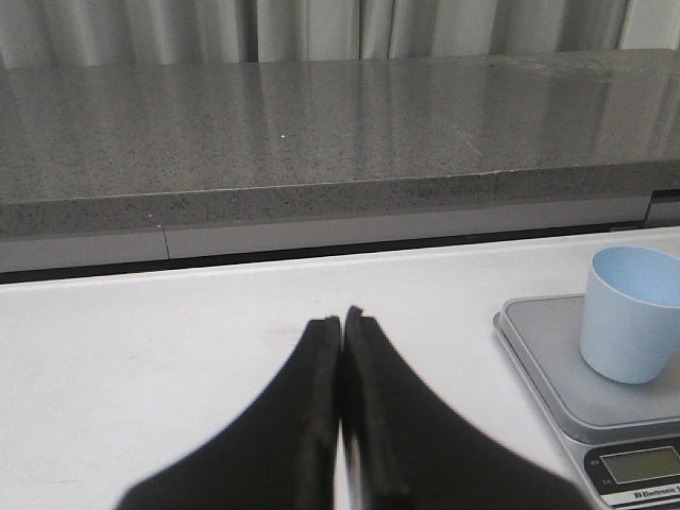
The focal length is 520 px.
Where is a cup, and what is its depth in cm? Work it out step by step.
Position in the image: (631, 307)
Edge pixels: (630, 247), (630, 383)
Apparent size = 383 - 247 = 136 px
Real size ≈ 10.0 cm
Depth = focal length · real size / apparent size = 520 · 10.0 / 136 = 38.2 cm
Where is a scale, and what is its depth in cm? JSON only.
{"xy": [617, 429], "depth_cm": 35.7}
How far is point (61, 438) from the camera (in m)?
0.393
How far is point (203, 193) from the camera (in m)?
0.547
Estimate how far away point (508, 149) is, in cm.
64.1
